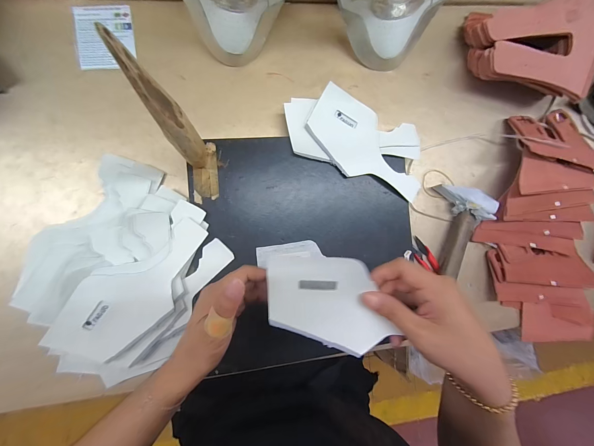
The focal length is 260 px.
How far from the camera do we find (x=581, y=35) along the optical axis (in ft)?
1.186

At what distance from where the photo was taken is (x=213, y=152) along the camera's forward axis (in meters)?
0.345

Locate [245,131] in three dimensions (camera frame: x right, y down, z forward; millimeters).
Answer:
(-74, -132, 372)

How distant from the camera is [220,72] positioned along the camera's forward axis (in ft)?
1.219

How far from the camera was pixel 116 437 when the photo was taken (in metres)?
0.238

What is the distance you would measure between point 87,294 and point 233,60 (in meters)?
0.350

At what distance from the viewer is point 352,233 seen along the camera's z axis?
14.39 inches

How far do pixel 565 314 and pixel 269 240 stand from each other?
48.9 centimetres

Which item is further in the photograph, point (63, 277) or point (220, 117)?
point (220, 117)

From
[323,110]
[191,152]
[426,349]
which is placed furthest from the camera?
[323,110]

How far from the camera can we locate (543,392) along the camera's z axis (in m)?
1.196

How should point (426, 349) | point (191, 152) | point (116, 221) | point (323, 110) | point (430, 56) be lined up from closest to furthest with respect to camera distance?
point (426, 349) < point (191, 152) < point (116, 221) < point (323, 110) < point (430, 56)

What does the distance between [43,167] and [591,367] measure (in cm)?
212.8

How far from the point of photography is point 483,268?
1.352 feet

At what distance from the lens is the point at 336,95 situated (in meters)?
0.358

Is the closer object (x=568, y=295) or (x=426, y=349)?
(x=426, y=349)

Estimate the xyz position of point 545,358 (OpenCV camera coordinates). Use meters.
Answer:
(1.243, 0.673, 1.299)

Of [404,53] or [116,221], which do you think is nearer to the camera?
[116,221]

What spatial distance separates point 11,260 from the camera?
331 millimetres

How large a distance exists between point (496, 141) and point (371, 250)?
0.931ft

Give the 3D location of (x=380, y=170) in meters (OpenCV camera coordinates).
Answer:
(0.118, -0.073, 0.366)

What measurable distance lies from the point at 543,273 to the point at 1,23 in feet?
2.752

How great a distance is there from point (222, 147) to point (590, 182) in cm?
56.7
